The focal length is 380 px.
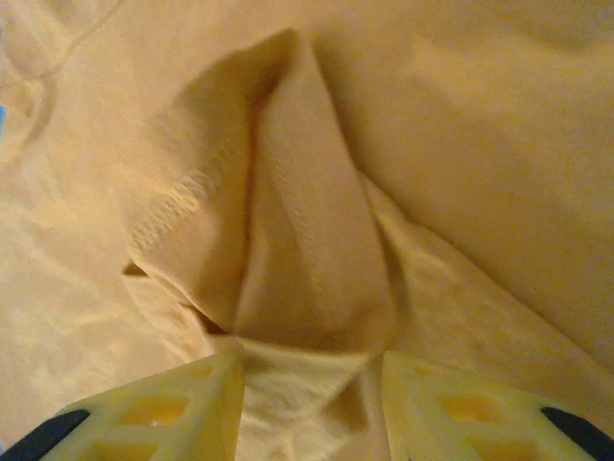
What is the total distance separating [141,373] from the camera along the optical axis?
205mm

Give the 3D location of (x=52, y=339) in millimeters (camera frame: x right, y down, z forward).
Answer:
(-186, 81, 267)

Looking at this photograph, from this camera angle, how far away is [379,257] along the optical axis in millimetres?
102

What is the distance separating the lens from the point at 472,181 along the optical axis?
0.299 ft

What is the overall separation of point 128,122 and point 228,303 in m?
0.105

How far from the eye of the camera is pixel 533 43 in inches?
3.10

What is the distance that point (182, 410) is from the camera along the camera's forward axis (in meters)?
0.069

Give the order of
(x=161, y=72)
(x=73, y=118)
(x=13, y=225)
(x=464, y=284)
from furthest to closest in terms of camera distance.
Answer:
1. (x=13, y=225)
2. (x=73, y=118)
3. (x=161, y=72)
4. (x=464, y=284)

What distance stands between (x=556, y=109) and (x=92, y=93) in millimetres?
182

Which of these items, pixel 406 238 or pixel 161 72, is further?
pixel 161 72

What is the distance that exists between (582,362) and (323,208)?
0.237 ft

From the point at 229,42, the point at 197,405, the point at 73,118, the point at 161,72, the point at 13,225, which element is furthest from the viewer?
the point at 13,225

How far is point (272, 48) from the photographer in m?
0.099

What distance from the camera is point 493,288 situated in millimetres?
93

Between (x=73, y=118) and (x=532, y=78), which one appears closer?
(x=532, y=78)

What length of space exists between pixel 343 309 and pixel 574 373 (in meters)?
0.057

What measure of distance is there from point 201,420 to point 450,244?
0.231ft

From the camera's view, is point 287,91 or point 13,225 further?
point 13,225

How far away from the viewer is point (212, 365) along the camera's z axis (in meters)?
0.081

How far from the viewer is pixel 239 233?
103 mm

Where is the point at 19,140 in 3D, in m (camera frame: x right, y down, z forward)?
(-0.175, -0.052, 0.223)

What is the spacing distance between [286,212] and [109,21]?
120 millimetres

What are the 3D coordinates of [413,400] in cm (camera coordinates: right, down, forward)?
(1.8, 3.1, 6.7)
